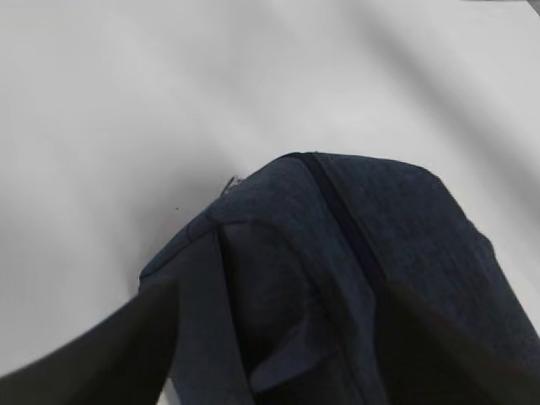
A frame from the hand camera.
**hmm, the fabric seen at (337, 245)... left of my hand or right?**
Right

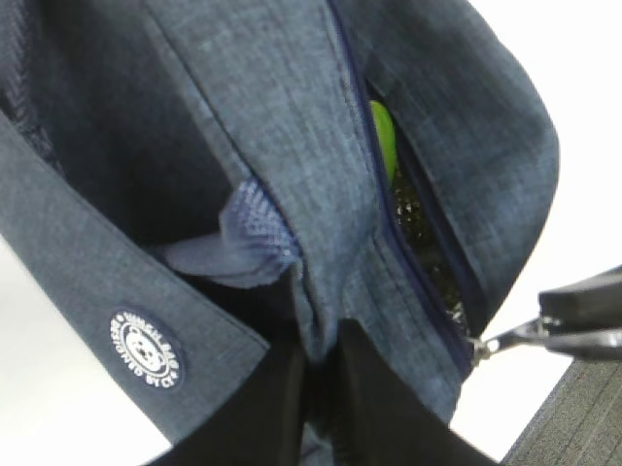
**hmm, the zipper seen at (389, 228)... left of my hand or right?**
Right

